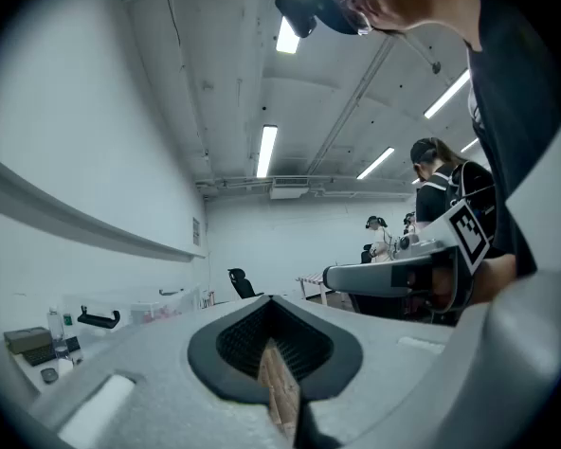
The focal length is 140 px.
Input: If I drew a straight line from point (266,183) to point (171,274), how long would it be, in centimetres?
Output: Close to 287.6 cm.
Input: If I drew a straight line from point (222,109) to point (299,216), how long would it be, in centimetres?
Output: Close to 319.0 cm.
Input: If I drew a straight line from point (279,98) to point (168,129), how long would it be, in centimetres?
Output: Close to 176.0 cm.
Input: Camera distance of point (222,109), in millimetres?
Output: Around 1727 mm.
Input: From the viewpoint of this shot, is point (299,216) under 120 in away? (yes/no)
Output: No
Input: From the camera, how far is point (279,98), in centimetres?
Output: Point (279,98) sits about 184.5 cm away.
